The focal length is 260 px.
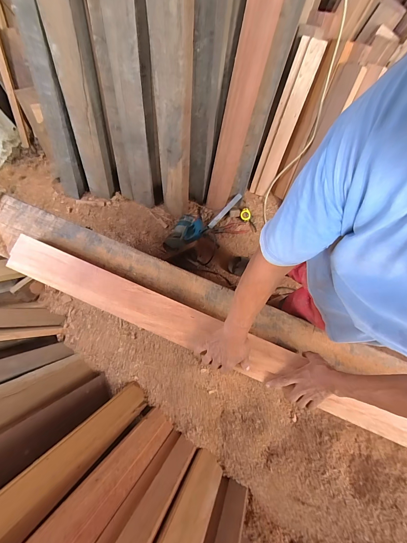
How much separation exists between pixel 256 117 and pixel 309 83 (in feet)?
0.94

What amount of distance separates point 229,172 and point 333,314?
3.127ft

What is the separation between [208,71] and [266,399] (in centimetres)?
112.8

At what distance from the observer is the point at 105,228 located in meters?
1.38

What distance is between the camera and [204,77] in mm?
874

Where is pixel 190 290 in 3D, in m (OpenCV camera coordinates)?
(-0.038, 0.058, 0.766)

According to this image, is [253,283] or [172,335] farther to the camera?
[172,335]

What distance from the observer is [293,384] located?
647mm

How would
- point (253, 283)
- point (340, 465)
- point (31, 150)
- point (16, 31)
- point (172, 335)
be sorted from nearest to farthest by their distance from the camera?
point (253, 283)
point (172, 335)
point (340, 465)
point (16, 31)
point (31, 150)

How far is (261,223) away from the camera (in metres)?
1.40

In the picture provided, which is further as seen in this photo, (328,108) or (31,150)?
(31,150)

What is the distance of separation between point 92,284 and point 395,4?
159.9cm

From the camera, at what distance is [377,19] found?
1.06 m

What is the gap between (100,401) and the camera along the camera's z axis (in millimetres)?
910

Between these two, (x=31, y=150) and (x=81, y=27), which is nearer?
(x=81, y=27)

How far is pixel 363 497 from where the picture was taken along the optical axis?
2.407 ft

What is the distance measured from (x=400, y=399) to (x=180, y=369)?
0.67 m

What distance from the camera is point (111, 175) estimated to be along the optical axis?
1282 millimetres

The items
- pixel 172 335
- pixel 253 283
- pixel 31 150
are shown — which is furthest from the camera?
pixel 31 150

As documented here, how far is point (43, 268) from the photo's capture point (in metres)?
0.74

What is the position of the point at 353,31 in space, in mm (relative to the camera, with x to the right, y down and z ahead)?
(626, -1002, 1069)

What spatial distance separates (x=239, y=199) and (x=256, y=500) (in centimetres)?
124.3

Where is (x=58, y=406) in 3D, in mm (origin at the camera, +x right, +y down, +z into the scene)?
(-461, 429, 811)
